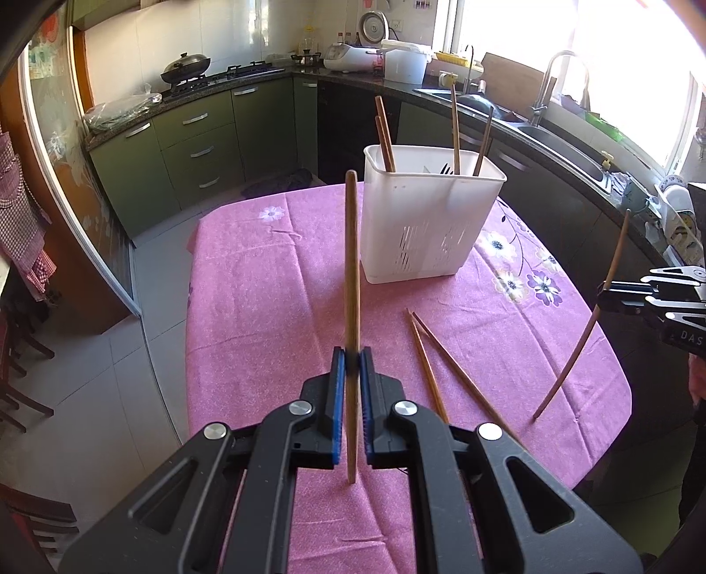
<question>Could you estimate how far the surface at <406, 203> is from the camera (mm)? Digits only.</question>
<answer>237</answer>
<question>How far is it from the surface at <282, 178> over to the surface at <161, 455> (mm)? Digits only.</question>
<answer>1765</answer>
<question>Say whether the surface at <157, 331> sits closer to the lens than the surface at <282, 178> does. Write 1 for yes and 0 for no.</question>
<answer>1</answer>
